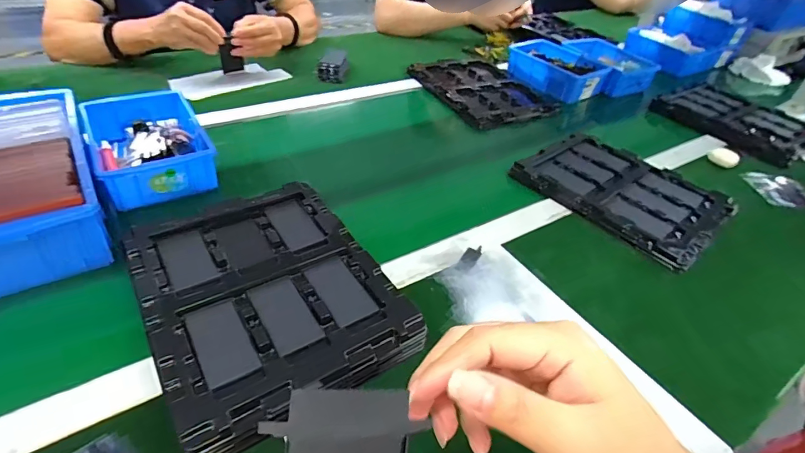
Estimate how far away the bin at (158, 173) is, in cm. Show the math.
Edges: (90, 166), (210, 138)
Physical size ≈ 17.0 cm
Apparent size = √((210 − 90)² + (166 − 138)²) = 123 px
Focal length ≈ 430 px
Depth = focal length × physical size / apparent size = 430 × 17.0 / 123 = 59.4 cm
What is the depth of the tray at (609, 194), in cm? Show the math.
Edges: (543, 148), (710, 244)
Physical size ≈ 29.7 cm
Apparent size = √((710 − 543)² + (244 − 148)²) = 193 px
Depth = focal length × physical size / apparent size = 430 × 29.7 / 193 = 66.2 cm
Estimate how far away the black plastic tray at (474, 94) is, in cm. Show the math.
Edges: (407, 68), (560, 105)
Physical size ≈ 33.3 cm
Apparent size = √((560 − 407)² + (105 − 68)²) = 157 px
Depth = focal length × physical size / apparent size = 430 × 33.3 / 157 = 91.2 cm
